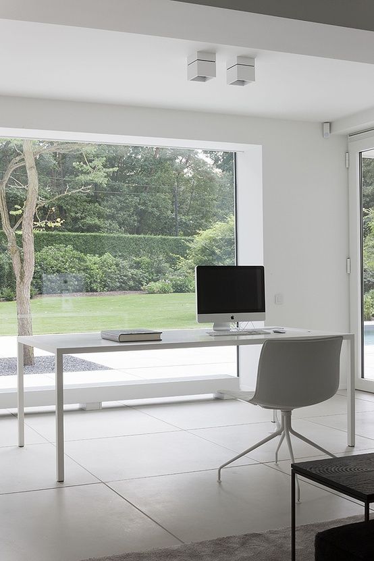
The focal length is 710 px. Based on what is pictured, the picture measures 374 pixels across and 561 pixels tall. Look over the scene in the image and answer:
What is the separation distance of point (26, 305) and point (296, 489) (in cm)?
331

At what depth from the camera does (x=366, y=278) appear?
688 cm

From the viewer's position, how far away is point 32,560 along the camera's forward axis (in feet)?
9.22

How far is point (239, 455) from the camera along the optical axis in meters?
3.87

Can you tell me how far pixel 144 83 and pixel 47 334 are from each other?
230cm

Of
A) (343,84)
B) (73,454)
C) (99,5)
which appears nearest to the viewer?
(99,5)

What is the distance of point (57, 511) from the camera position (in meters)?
3.42

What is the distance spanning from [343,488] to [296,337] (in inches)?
73.2

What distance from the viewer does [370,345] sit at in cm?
682

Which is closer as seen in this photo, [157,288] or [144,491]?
[144,491]

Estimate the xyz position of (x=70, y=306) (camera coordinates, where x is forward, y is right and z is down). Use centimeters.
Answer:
(627, -102, 23)

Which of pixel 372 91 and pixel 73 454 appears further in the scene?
pixel 372 91

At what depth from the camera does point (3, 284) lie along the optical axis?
607 centimetres

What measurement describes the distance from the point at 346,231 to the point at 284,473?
3.51m

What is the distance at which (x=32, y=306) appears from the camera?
6152mm

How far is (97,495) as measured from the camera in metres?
3.66

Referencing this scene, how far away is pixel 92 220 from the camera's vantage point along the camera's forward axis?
638 centimetres

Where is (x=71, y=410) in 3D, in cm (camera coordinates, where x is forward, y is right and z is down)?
(611, -99, 111)

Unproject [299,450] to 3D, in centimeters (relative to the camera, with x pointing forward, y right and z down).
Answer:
(457, 72, 109)

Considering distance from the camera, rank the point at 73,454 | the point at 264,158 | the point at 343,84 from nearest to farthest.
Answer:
the point at 73,454
the point at 343,84
the point at 264,158

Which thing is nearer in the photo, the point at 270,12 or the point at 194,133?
the point at 270,12

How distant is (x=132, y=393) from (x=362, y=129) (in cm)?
325

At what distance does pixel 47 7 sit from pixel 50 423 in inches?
131
